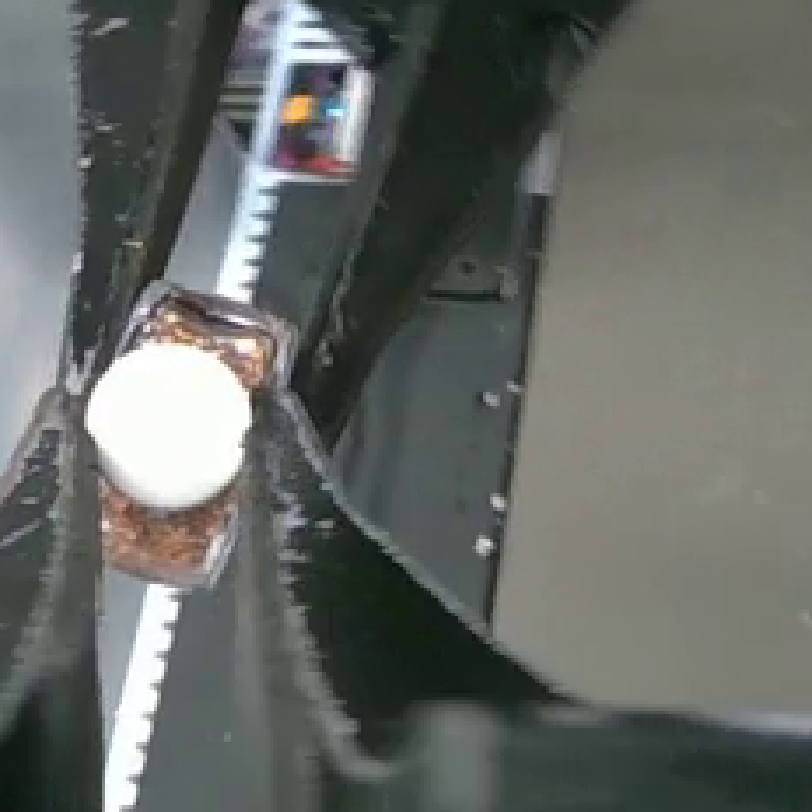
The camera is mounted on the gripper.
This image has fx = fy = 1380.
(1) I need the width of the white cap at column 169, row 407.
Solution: 0.015 metres
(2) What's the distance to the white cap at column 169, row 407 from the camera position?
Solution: 0.132 metres
